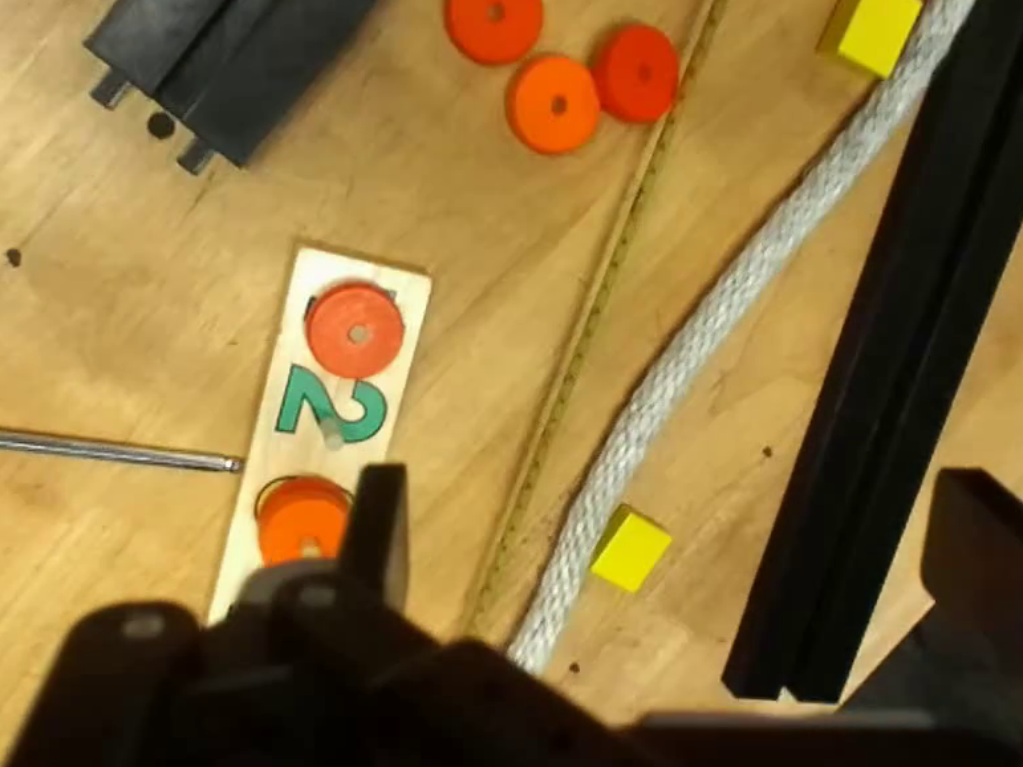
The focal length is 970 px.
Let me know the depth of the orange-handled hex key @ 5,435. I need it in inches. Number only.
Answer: 14.0
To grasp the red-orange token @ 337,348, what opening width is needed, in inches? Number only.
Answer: 1.4
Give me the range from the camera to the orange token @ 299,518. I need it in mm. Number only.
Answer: 371
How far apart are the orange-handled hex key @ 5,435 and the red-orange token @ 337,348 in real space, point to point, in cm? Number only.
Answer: 12.4
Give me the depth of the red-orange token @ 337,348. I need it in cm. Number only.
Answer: 36.5
